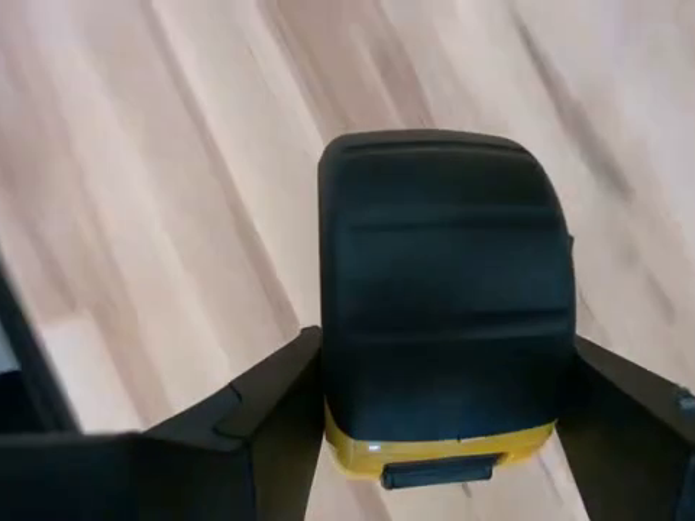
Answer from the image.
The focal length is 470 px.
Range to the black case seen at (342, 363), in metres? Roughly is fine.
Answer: Estimated at 0.08 metres.
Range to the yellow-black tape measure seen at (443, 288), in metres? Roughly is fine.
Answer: Estimated at 0.08 metres.
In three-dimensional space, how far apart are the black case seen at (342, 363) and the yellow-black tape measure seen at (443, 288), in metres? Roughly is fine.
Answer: About 0.02 metres apart.
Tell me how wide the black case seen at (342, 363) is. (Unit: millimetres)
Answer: Somewhere near 46 millimetres.
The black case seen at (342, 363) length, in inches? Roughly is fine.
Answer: 3 inches end to end.
